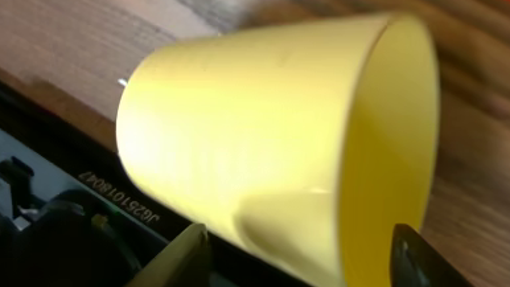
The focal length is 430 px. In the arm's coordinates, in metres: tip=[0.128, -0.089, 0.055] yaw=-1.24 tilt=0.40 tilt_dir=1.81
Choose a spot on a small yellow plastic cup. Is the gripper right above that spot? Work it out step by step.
Small yellow plastic cup: at (278, 118)
Going straight down, the gripper lands at: (299, 246)
Error right in the picture ≈ -0.009 m
Error up in the picture ≈ 0.026 m
Picture right, in the arm's axes = (cos(yaw), sin(yaw)) = (cos(-1.24), sin(-1.24)) = (0.325, -0.946)
Picture up, in the arm's axes = (-sin(yaw), cos(yaw)) = (0.946, 0.325)
Move = error right × picture right + error up × picture up = -0.009 × (0.325, -0.946) + 0.026 × (0.946, 0.325) = (0.022, 0.017) m
New position = tip + move = (0.128, -0.089) + (0.022, 0.017) = (0.150, -0.072) m
Distance to move = √(0.022² + 0.017²) = 0.028 m
Lined up (within 0.02 m)? 0.028 ≥ 0.02, so no
